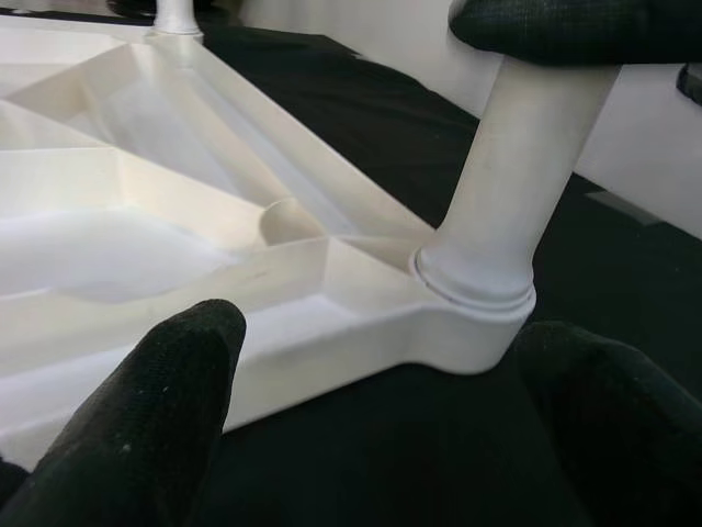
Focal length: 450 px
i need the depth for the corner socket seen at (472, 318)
Depth: 182 millimeters.

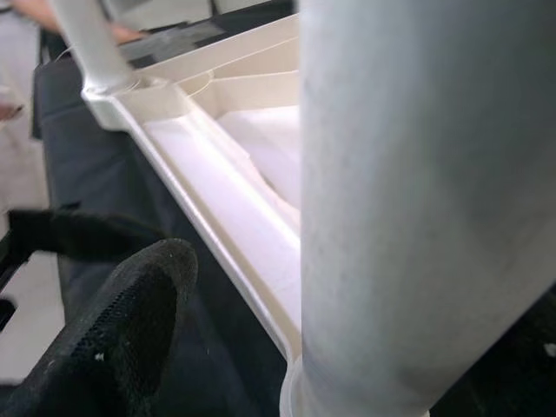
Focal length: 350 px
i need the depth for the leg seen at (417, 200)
Depth: 43 millimeters.

